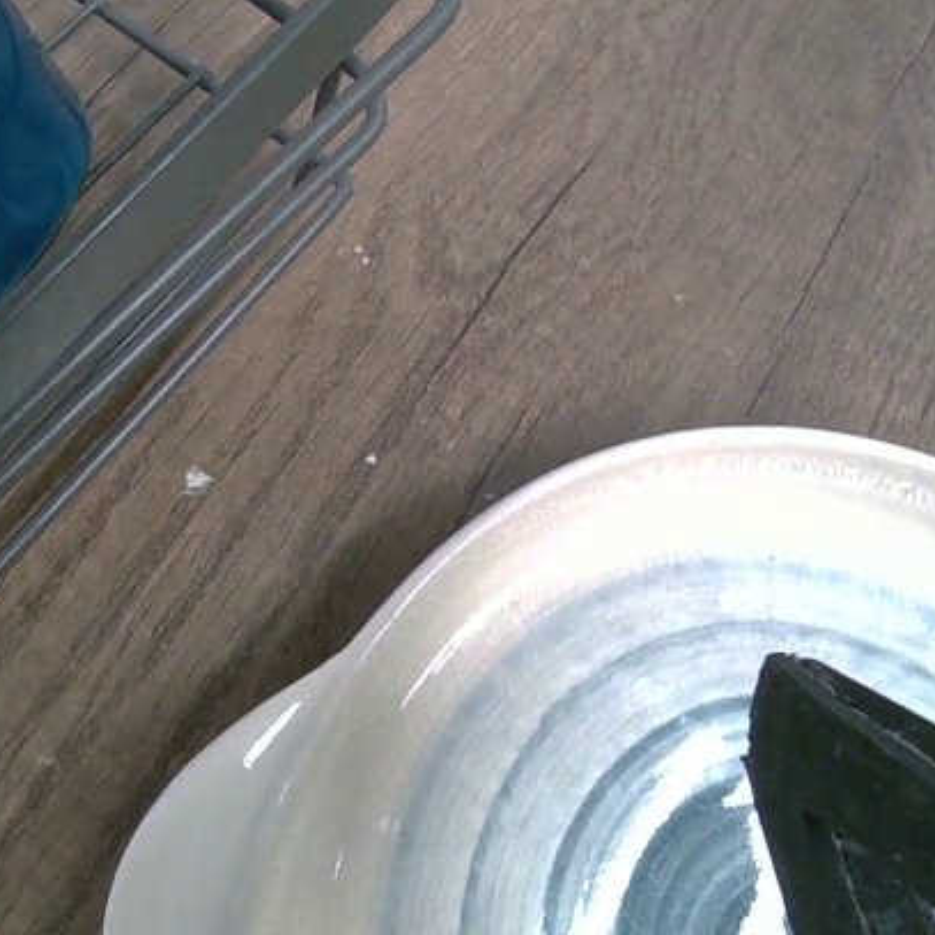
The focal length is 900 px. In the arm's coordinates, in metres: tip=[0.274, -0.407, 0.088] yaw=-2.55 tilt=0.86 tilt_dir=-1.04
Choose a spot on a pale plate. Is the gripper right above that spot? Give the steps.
Pale plate: at (511, 761)
Going straight down, the gripper lands at: (331, 744)
Gap right in the picture: about 0.032 m
Gap up in the picture: about -0.002 m
Picture right, in the arm's axes = (cos(yaw), sin(yaw)) = (cos(-2.55), sin(-2.55)) = (-0.830, -0.558)
Picture up, in the arm's axes = (-sin(yaw), cos(yaw)) = (0.558, -0.830)
Move = gap right * picture right + gap up * picture up = 0.032 * (-0.830, -0.558) + (-0.002) * (0.558, -0.830) = (-0.028, -0.016) m
New position = tip + move = (0.274, -0.407) + (-0.028, -0.016) = (0.246, -0.423) m
Distance to move = sqrt((-0.028)^2 + (-0.016)^2) = 0.032 m
Lined up (within 0.02 m)? 0.032 >= 0.02, so no
